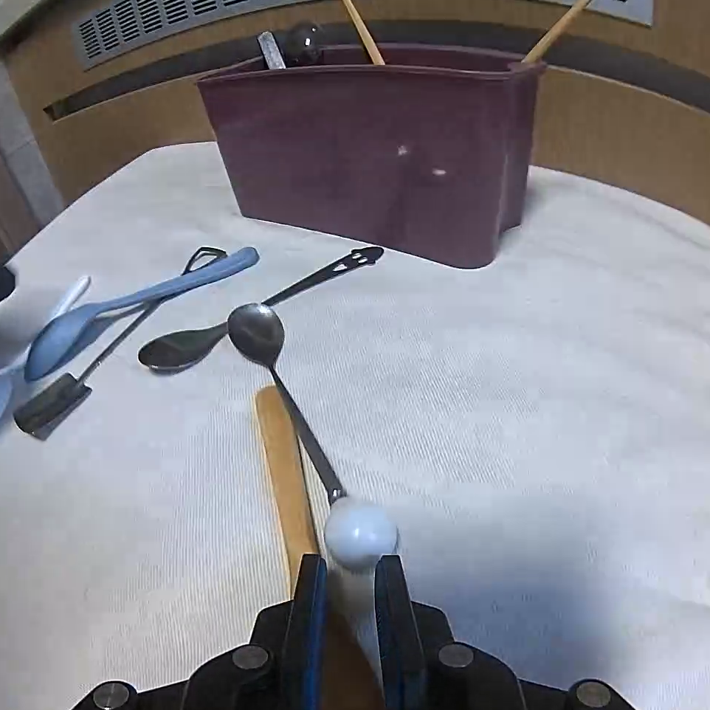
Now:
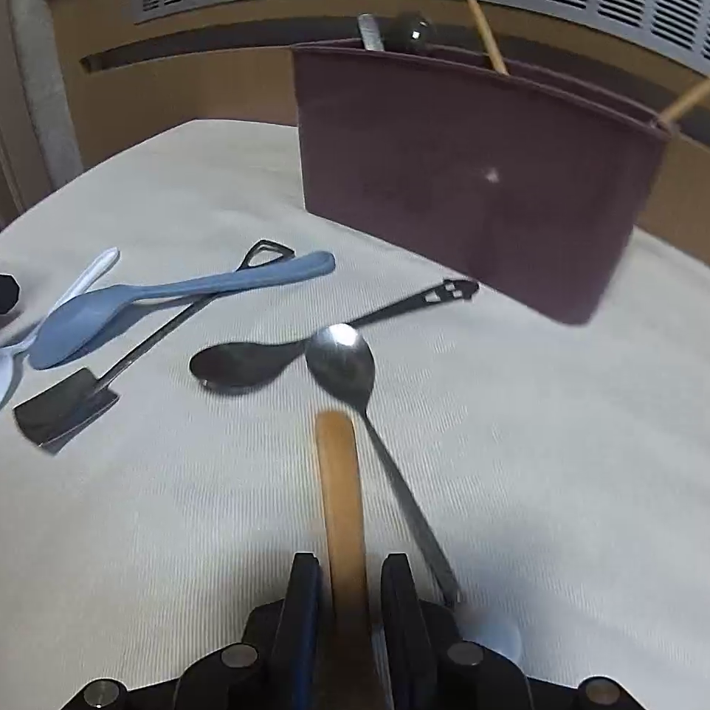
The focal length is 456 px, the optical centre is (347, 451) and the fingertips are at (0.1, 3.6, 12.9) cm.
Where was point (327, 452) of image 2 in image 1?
[255, 414]
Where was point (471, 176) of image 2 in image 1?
[367, 158]
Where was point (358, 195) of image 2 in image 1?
[276, 194]
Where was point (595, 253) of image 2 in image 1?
[483, 201]
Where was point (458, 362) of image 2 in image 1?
[364, 320]
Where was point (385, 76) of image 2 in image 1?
[280, 90]
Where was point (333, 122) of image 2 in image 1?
[245, 139]
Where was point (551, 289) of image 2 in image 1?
[450, 240]
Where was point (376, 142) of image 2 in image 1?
[278, 148]
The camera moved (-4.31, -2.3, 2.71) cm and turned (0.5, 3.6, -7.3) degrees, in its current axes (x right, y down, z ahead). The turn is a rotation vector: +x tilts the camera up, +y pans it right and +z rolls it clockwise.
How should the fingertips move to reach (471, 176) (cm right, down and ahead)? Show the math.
Match in image 1: (367, 158)
Lens distortion: too large to triangulate
Depth by eye ~ 16.4 cm
Right of the camera ~ 5.3 cm
Down from the camera ~ -11.8 cm
Offset = (right, down, depth) - fingertips = (5.3, -11.8, 16.4) - (0.1, 3.6, 12.9) = (5.2, -15.4, 3.5) cm
If I closed now, would that point be between the fingertips? no
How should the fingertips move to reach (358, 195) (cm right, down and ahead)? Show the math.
Match in image 1: (276, 194)
Lens distortion: too large to triangulate
Depth by eye ~ 21.0 cm
Right of the camera ~ 0.6 cm
Down from the camera ~ -13.3 cm
Offset = (right, down, depth) - fingertips = (0.6, -13.3, 21.0) - (0.1, 3.6, 12.9) = (0.5, -16.9, 8.1) cm
If I closed now, would that point be between the fingertips? no
